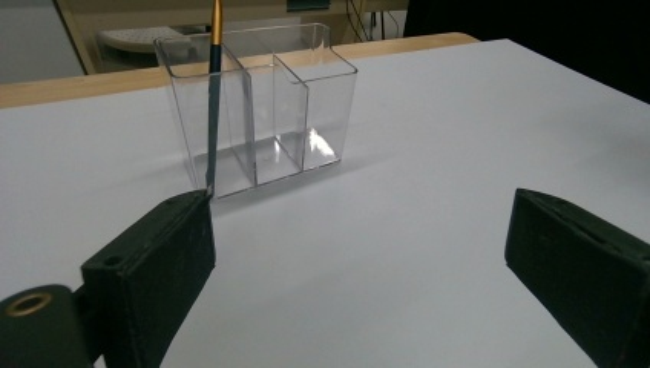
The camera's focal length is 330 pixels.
**Determine whether point [101, 164] is positioned at a distance of less than 20 inches from the camera. True or false?**
true

**Is point [394, 252] nearer to the camera than point [482, 154], or the other way round?**
point [394, 252]

**Are the camera and point [460, 235] separated by more than 4 inches? True or false?**
true

